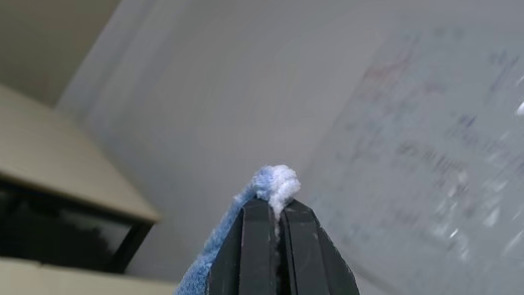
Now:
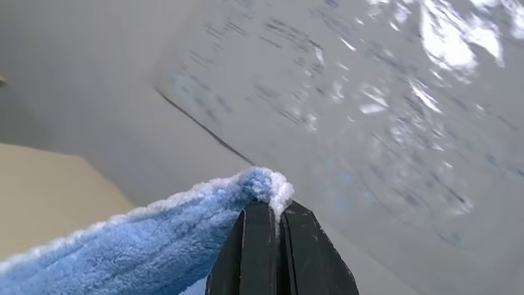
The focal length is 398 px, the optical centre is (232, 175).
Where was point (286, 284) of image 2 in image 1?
on the gripper
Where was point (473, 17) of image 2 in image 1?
out of view
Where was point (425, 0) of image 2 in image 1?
out of view
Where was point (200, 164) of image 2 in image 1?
hidden
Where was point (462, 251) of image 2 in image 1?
out of view
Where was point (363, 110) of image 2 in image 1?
[523, 230]
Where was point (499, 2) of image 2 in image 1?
out of view
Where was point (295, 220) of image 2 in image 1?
on the gripper
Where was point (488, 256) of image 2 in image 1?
out of view
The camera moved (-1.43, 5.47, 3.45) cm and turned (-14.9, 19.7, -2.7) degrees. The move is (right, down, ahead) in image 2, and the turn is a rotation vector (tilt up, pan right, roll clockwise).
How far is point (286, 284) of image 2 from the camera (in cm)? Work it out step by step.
Match in image 1: it moves with the camera, so can't triangulate
Depth by eye: about 9.2 cm
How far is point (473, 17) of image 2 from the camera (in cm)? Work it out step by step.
Match in image 1: out of view, so can't triangulate
Depth by eye: about 80.2 cm
